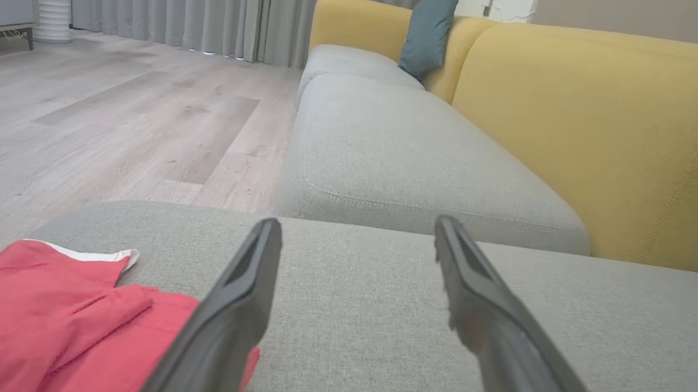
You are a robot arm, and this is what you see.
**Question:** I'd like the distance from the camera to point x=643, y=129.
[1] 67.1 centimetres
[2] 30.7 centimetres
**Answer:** 1

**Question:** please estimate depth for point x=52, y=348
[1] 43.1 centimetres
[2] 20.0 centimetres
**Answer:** 2

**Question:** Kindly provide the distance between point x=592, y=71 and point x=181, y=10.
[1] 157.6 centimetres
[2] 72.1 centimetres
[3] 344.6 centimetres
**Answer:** 3

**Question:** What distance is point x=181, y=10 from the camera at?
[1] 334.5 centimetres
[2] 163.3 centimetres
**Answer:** 1

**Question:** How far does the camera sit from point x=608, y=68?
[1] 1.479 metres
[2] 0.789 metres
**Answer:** 2

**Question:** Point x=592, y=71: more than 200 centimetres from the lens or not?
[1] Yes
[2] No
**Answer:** 2

